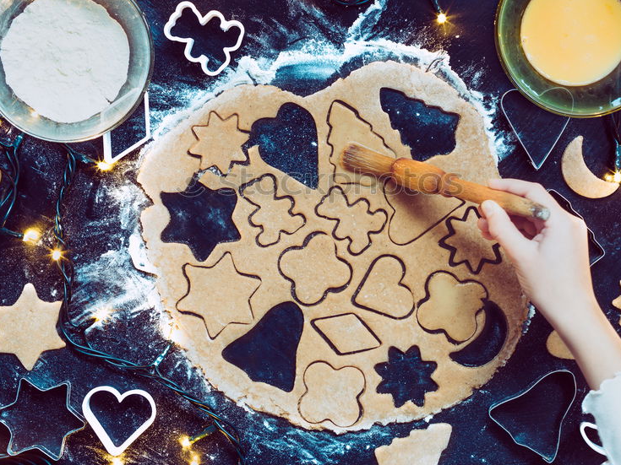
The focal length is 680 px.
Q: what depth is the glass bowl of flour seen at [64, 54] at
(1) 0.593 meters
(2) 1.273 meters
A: (1) 0.593 meters
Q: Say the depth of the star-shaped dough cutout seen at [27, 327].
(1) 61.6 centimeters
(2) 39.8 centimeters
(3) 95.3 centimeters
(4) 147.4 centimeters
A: (1) 61.6 centimeters
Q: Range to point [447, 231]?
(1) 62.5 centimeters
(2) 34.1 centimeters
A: (1) 62.5 centimeters
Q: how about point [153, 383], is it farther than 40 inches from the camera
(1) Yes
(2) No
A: (2) No
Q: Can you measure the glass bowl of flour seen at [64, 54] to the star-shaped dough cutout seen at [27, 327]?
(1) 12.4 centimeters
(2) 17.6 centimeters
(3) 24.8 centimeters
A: (3) 24.8 centimeters
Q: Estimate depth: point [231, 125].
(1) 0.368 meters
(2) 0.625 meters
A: (2) 0.625 meters
